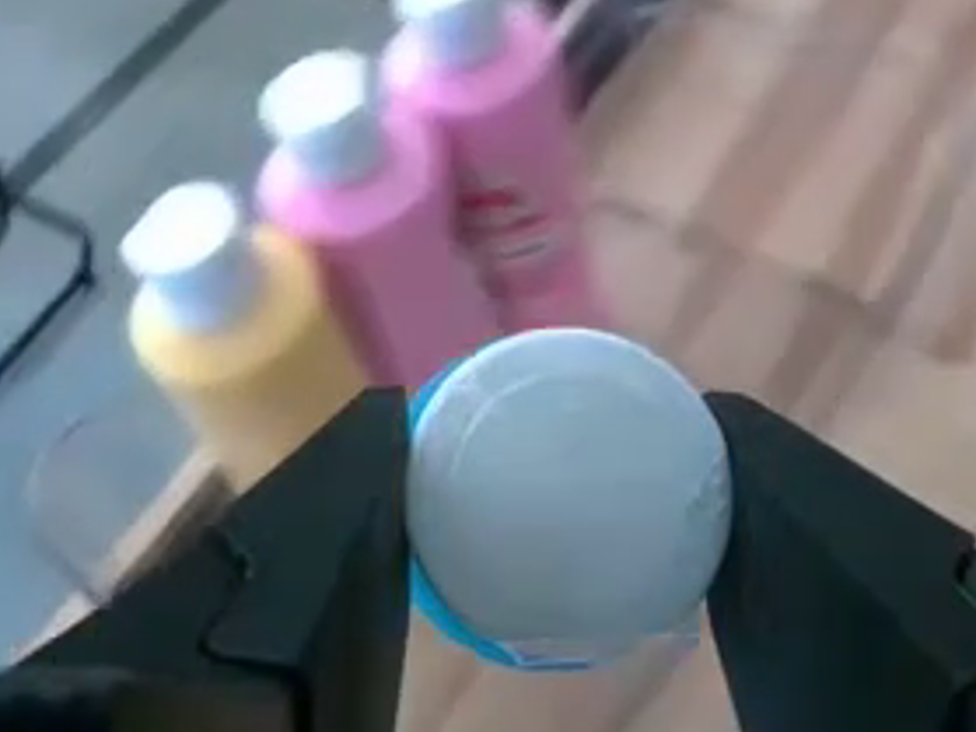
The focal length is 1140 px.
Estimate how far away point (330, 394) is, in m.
0.299
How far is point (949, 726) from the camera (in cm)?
6.1
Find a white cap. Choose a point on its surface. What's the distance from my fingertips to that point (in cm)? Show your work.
Where the fingertips would meet: pixel (561, 467), depth ≈ 11.0 cm
White cap: pixel (561, 488), depth ≈ 8.9 cm
Forward = object depth - fingertip depth = 8.9 - 11.0 = -2.1 cm
Right of the fingertips ≈ -0.2 cm
Down from the fingertips ≈ -0.2 cm
Distance = √(forward² + right² + down²) = √((-2.1)² + (-0.2)² + (-0.2)²) = 2.1 cm
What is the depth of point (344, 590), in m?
0.071
